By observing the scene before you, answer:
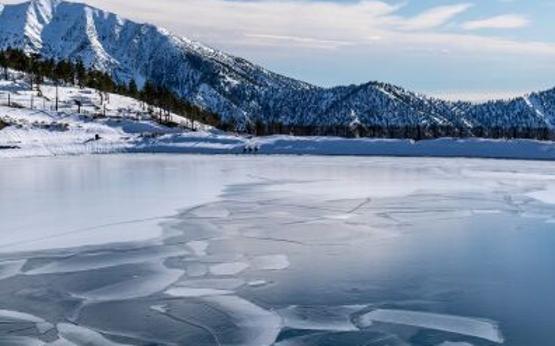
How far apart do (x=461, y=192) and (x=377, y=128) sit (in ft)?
187

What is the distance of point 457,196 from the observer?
67.7 feet

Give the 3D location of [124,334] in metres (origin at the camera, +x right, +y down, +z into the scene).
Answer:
(-1.61, 1.69, 7.36)

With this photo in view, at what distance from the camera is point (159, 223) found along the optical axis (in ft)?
49.6

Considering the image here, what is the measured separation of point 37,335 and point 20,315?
0.89 metres

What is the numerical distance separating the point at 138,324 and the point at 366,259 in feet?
14.5

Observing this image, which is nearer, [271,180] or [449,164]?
[271,180]

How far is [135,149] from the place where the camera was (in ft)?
184

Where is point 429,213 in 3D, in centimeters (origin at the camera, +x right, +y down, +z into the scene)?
(370, 99, 1677)

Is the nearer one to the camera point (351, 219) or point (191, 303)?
point (191, 303)

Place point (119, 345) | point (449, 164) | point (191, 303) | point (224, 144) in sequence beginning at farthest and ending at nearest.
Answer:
1. point (224, 144)
2. point (449, 164)
3. point (191, 303)
4. point (119, 345)

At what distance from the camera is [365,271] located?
33.5 feet

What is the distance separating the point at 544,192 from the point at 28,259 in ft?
54.8

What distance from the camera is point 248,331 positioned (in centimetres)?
740

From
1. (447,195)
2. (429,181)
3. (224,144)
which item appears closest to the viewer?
(447,195)

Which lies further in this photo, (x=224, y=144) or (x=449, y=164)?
(x=224, y=144)

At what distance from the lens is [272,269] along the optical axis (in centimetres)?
1045

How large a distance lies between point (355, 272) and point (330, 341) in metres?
3.16

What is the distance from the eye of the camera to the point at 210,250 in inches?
478

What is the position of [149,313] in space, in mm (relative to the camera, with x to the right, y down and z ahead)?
(-1497, 1642, 8201)

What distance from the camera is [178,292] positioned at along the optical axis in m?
9.19

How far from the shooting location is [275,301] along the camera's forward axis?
857cm

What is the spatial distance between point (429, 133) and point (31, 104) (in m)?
43.7
